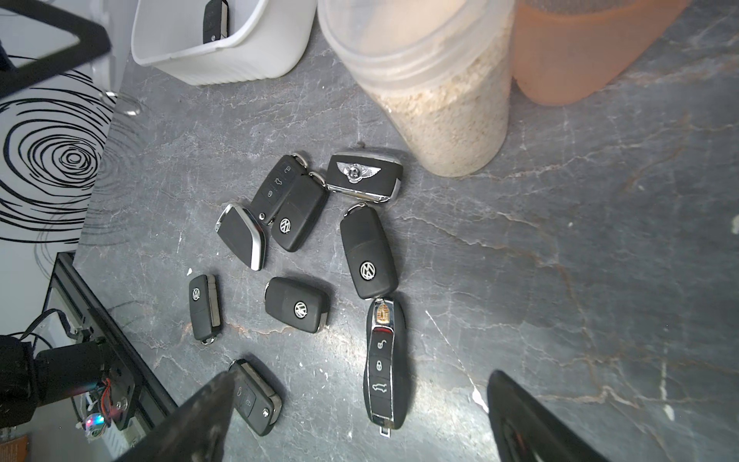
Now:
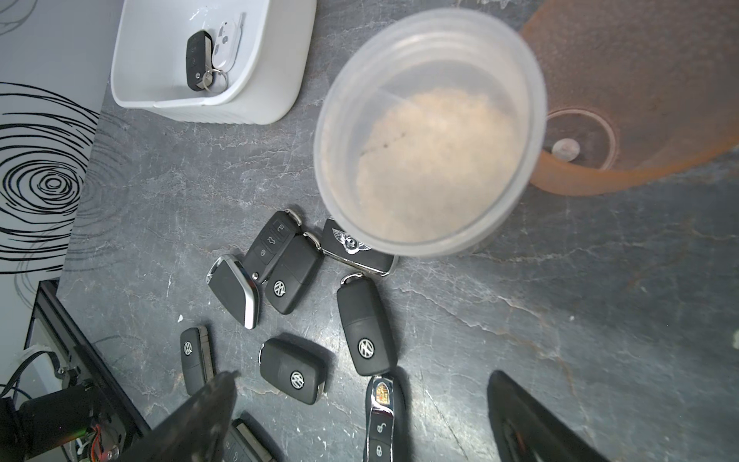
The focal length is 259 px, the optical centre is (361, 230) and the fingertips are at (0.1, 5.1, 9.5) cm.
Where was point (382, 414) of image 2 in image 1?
[383, 331]
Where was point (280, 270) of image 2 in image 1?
[286, 208]
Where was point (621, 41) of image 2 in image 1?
out of view
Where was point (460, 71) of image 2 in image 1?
out of view
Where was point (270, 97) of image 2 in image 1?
[280, 42]
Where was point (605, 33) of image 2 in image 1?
out of view
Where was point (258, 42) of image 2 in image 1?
out of view
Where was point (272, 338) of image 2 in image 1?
[277, 277]
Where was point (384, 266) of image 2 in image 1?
[386, 190]
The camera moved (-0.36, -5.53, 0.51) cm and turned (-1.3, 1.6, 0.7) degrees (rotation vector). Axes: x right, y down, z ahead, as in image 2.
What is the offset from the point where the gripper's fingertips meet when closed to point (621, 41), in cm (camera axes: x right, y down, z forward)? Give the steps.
Match in image 1: out of view, so can't triangulate
Depth ~ 11.3 cm
Right of the camera ~ 11.4 cm
Down from the camera ~ -7.7 cm
From the fingertips = (right, down, depth) - fingertips = (11.4, -7.7, 11.3) - (0.1, 5.1, 9.5) = (11.3, -12.8, 1.8) cm
Would closing now pinch that exact spot? no
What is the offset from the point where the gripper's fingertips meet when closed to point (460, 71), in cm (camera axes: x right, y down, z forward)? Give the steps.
Match in image 1: out of view, so can't triangulate
Depth ~ 7.9 cm
Right of the camera ~ 3.0 cm
Down from the camera ~ -4.5 cm
From the fingertips = (right, down, depth) - fingertips = (3.0, -4.5, 7.9) - (0.1, 5.1, 9.5) = (2.9, -9.6, -1.6) cm
Would closing now pinch that exact spot? no
